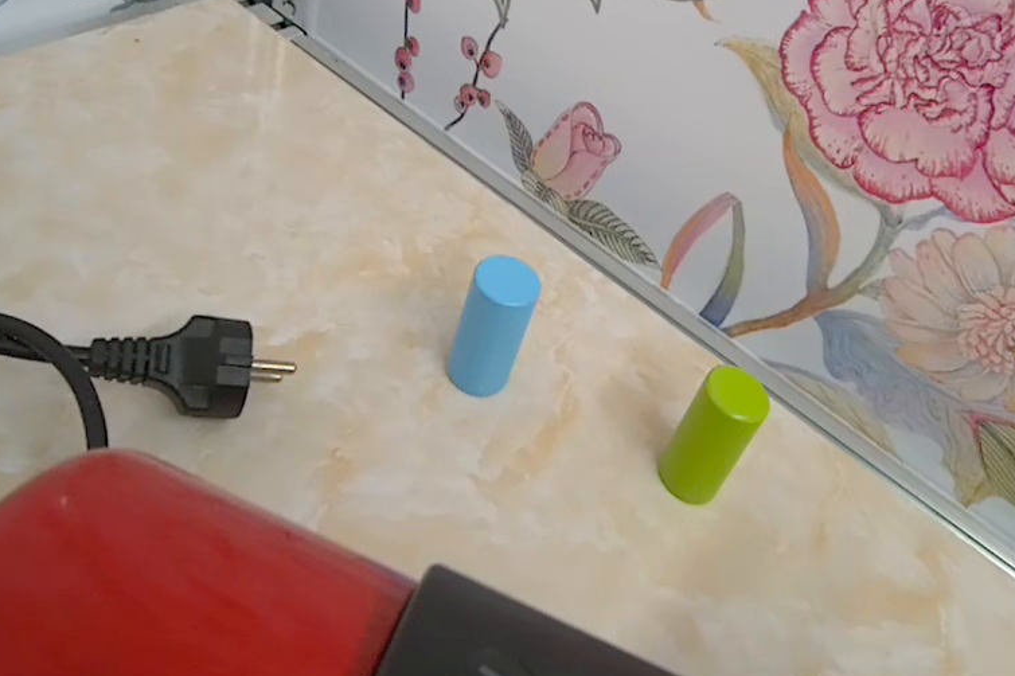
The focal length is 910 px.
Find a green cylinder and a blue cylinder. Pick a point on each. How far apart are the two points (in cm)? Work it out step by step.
Green cylinder: at (725, 413), depth ≈ 38.2 cm
Blue cylinder: at (502, 300), depth ≈ 38.0 cm
Offset in the image plane ≈ 10.4 cm
Depth offset = 38.2 − 38.0 = 0.2 cm
Total distance = √(offset in the image plane² + depth offset²) = √(10.4² + 0.2²) = 10.4 cm
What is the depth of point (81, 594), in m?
0.111
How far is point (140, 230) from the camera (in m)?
0.417
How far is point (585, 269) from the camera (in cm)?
50.0
